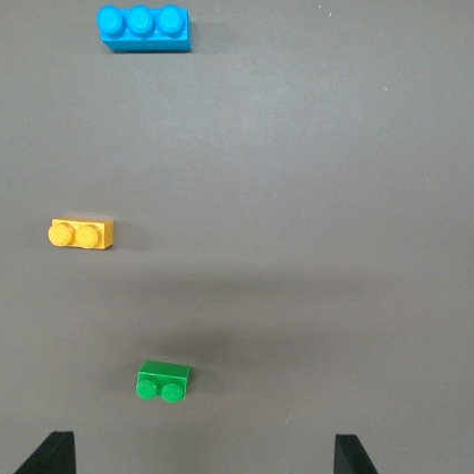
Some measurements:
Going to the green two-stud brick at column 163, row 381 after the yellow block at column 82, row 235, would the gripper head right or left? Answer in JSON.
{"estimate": "right"}
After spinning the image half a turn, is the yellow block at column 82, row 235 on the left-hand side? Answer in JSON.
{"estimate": "no"}
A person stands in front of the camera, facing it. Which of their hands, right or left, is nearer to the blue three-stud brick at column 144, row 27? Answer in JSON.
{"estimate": "right"}
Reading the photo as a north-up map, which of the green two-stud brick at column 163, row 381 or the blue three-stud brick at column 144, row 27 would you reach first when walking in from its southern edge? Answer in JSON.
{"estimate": "the green two-stud brick"}
